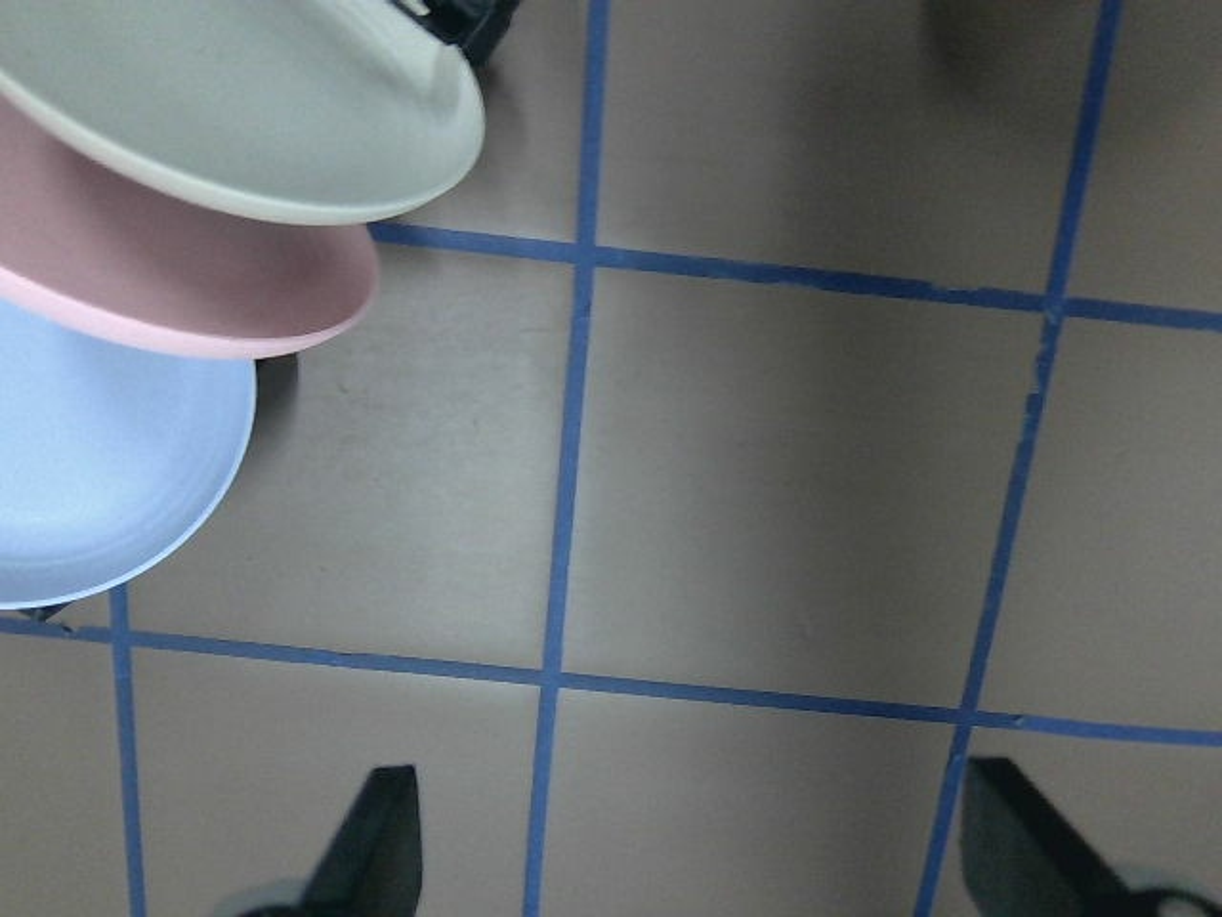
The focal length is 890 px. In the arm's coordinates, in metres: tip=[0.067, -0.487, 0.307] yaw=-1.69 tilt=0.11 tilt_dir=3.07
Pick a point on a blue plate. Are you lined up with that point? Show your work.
Blue plate: pixel (125, 440)
Going straight down, the gripper lands at: (639, 437)
Offset right in the image ≈ -0.254 m
Offset up in the image ≈ 0.012 m
Image right, in the arm's axes = (cos(yaw), sin(yaw)) = (cos(-1.69), sin(-1.69)) = (-0.119, -0.993)
Image up, in the arm's axes = (-sin(yaw), cos(yaw)) = (0.993, -0.119)
Move = offset right × image right + offset up × image up = -0.254 × (-0.119, -0.993) + 0.012 × (0.993, -0.119) = (0.042, 0.251) m
New position = tip + move = (0.067, -0.487) + (0.042, 0.251) = (0.109, -0.236) m
Length of the move = √(0.042² + 0.251²) = 0.254 m
Lined up (within 0.02 m)? 0.254 ≥ 0.02, so no
